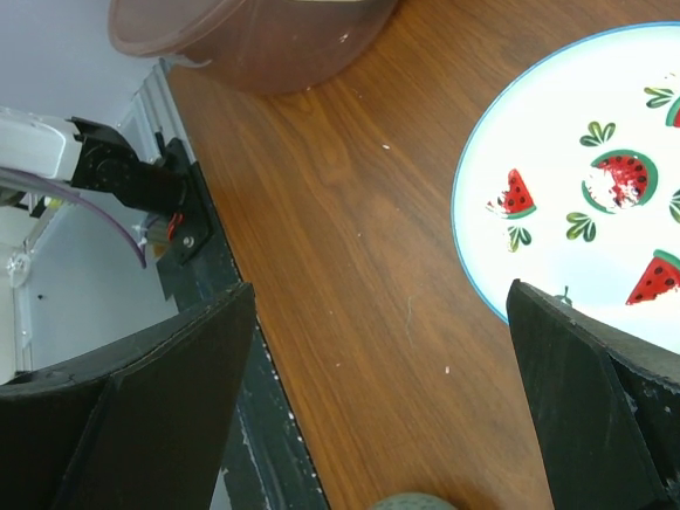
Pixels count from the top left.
Query: Am I closer to the pinkish plastic bin at [276, 27] or to the watermelon-patterned plate at [602, 179]?
Result: The watermelon-patterned plate is nearer.
